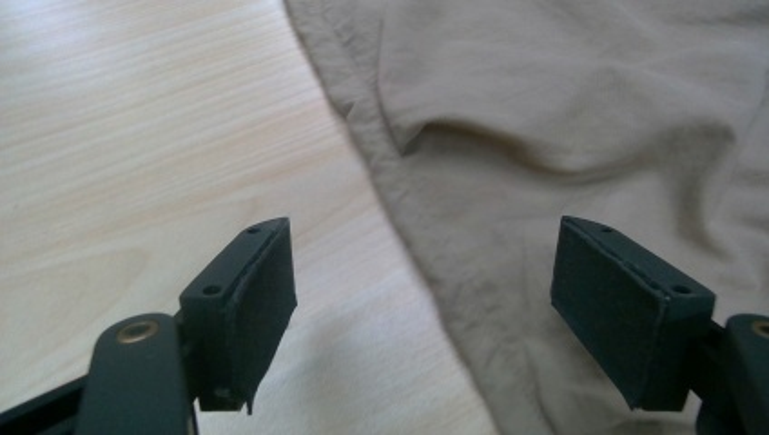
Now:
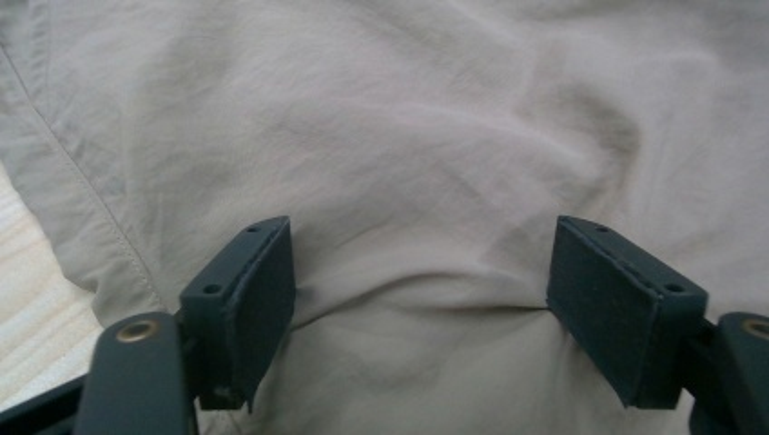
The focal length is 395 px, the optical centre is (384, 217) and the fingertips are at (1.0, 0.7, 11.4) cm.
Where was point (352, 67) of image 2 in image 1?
[642, 34]
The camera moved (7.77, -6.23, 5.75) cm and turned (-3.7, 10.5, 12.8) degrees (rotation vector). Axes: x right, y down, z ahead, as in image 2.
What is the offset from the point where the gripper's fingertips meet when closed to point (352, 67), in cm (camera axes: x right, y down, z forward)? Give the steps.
In image 1: (642, 34)
Lens distortion: small
Without the rotation = (642, 34) rotated by (3.7, -10.5, -12.8) degrees = (511, -23)
Shift in x = 511 - 352 = 159 px
Pixels from centre = 511 - 384 = 127 px
Depth = (focal length * move right - pixels from centre * move ahead) / shift = (395 * 7.77 - 127 * 5.75) / 159 = (3069.15 - 730.25) / 159 = 2338.9 / 159 = 14.7 cm
Right of the camera = (x - centre x) * depth / focal length = (352 - 384) * 14.7 / 395 = -1.2 cm
Down from the camera = (y - centre y) * depth / focal length = (67 - 217) * 14.7 / 395 = -5.6 cm
Offset = (right, down, depth) - fingertips = (-1.2, -5.6, 14.7) - (1.0, 0.7, 11.4) = (-2.2, -6.3, 3.3) cm
Between the fingers? no
